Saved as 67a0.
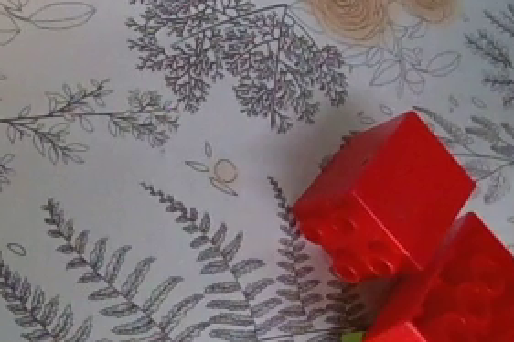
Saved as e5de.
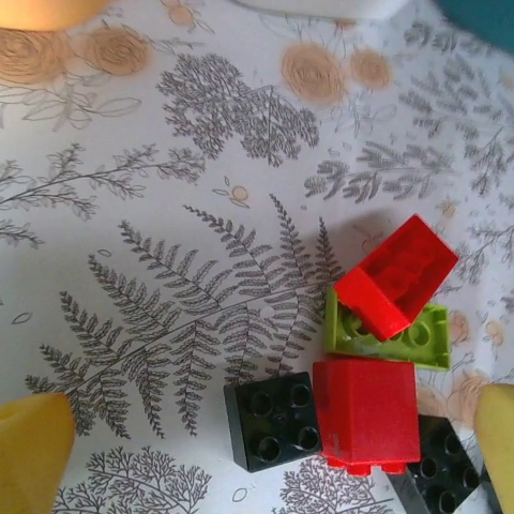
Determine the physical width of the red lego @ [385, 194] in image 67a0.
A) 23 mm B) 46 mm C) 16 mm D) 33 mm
B)
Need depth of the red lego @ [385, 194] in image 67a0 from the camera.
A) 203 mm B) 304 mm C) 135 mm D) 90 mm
A)
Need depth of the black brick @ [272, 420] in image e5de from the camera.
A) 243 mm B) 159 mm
B)
